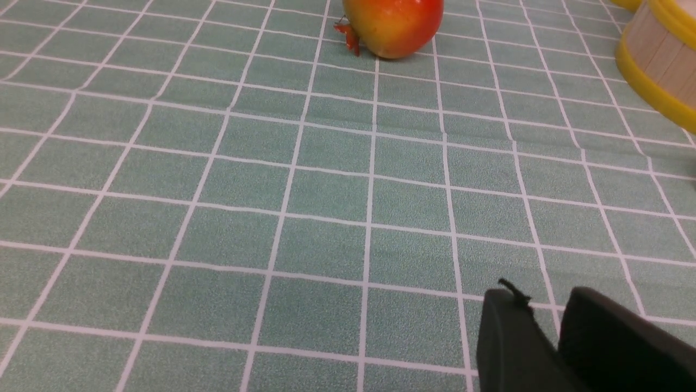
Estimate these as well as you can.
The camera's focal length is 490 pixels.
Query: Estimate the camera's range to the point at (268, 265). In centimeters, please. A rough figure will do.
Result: 25 cm
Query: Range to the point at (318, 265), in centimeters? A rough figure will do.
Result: 25 cm
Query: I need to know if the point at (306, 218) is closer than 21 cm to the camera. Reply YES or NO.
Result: NO
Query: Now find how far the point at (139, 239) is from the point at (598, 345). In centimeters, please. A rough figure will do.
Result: 22 cm
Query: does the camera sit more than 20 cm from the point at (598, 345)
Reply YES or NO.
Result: NO
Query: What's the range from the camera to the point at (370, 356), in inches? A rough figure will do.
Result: 9 in
